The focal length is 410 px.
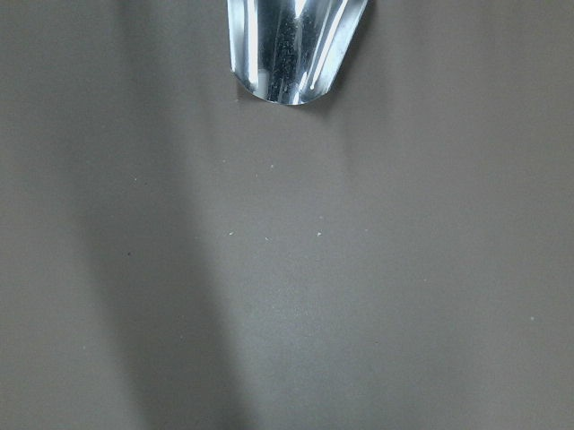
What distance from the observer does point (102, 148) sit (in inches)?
11.90

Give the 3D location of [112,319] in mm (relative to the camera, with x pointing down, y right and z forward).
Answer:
(83, -138, 326)

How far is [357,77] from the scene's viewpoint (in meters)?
0.298

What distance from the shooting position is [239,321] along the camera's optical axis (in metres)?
0.329

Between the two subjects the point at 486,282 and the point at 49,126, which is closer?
the point at 49,126

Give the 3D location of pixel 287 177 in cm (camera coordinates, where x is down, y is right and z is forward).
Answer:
(-2.7, -0.1, 31.0)

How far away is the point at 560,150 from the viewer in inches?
12.26

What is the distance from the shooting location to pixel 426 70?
11.75 inches

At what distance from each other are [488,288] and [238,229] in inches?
8.03

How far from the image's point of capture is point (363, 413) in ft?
1.140

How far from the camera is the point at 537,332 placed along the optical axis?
339 mm

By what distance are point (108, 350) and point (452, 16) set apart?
14.23 inches

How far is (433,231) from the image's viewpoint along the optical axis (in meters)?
0.321

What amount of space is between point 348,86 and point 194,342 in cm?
23.1

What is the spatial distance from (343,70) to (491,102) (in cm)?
11.2

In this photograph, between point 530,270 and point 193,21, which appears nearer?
point 193,21

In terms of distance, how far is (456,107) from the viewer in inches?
11.96

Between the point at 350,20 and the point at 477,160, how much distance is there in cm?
13.9

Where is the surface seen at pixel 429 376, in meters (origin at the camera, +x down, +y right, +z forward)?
(0.135, 0.117, 0.343)

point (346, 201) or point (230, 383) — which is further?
point (230, 383)
